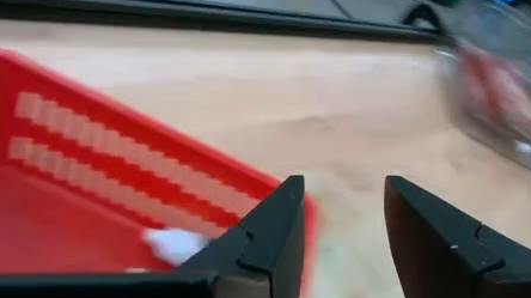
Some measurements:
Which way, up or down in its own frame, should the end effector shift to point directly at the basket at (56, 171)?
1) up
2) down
2
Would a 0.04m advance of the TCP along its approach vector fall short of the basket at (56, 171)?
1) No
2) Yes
2
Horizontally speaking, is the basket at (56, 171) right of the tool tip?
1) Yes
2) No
2
